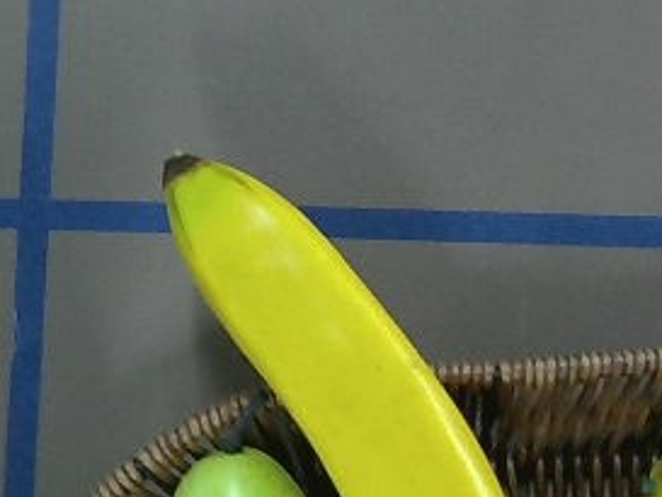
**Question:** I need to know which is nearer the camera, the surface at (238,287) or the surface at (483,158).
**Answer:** The surface at (238,287) is closer to the camera.

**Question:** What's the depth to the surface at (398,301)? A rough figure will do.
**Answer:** That's 36 centimeters.

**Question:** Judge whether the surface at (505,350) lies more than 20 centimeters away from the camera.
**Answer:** Yes.

